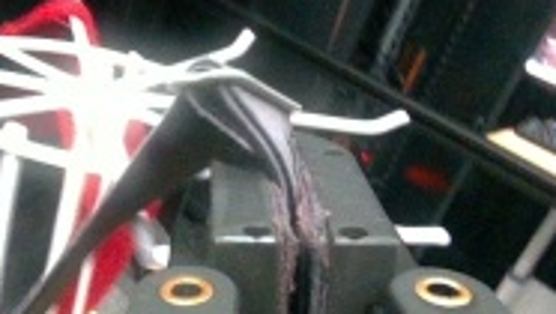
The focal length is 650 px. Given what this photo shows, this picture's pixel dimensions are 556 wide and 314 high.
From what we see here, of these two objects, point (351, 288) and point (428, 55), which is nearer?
point (351, 288)

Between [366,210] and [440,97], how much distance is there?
1.98m

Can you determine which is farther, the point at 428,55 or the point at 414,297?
the point at 428,55

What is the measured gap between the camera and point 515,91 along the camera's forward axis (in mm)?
1633

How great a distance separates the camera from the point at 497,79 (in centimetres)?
188.4

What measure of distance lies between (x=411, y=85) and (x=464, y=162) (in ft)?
1.75

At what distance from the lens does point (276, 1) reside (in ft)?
5.43

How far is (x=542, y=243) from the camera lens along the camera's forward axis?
157.2 centimetres

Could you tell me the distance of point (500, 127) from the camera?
5.383 ft

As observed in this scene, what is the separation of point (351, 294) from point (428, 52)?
2.02 m

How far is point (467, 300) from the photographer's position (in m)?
0.07

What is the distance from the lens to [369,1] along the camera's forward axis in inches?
59.29

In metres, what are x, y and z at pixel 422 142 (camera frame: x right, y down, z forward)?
(0.422, -0.044, 1.970)

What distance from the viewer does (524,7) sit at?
1823 millimetres

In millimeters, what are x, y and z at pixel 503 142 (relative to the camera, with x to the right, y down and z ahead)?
(449, -30, 1358)

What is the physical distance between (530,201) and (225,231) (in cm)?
205.6

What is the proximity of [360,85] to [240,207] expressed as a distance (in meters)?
1.11

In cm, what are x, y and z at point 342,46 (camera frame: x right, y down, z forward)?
(14.8, -26.1, 155.8)

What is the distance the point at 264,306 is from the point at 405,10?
2014 mm

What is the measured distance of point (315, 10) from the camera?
1.59 m
